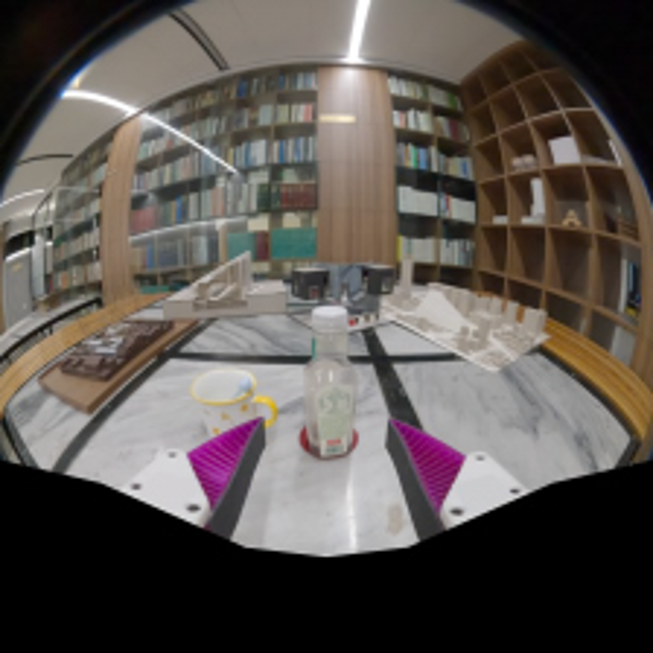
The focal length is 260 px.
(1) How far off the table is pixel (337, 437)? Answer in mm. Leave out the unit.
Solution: 48
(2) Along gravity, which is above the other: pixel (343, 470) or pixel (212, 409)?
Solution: pixel (212, 409)
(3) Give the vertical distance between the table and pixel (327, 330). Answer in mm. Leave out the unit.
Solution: 194
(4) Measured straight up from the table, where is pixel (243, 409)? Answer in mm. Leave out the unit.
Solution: 69
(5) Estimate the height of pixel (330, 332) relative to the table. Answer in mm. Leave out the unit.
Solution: 191
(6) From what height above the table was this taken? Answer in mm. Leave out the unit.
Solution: 284
